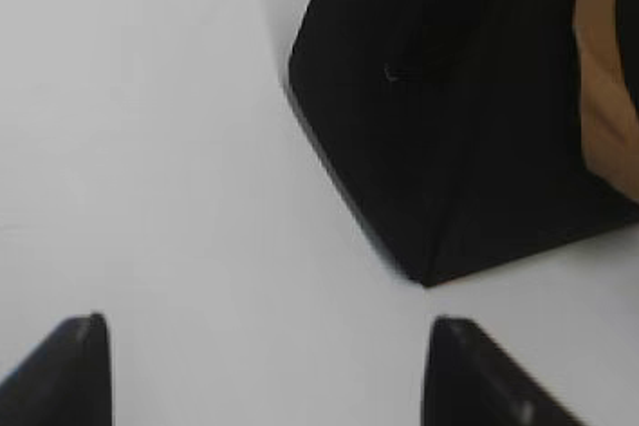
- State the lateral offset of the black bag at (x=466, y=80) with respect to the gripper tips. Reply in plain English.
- The sideways correction needed to align the end effector with the black bag at (x=466, y=80) is 77 mm right.
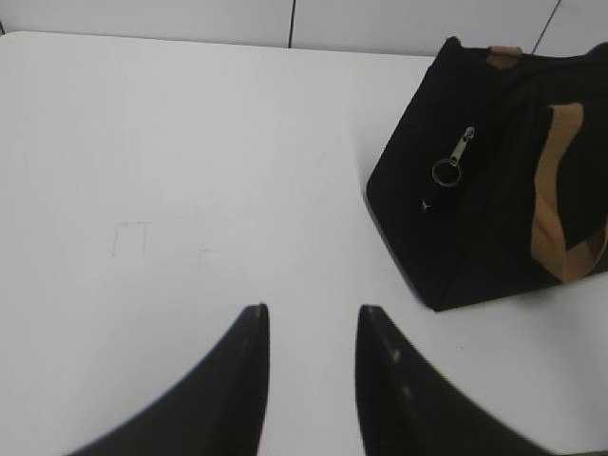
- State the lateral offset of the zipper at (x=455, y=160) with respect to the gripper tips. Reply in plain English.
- The sideways correction needed to align the end effector with the zipper at (x=455, y=160) is 103 mm right.
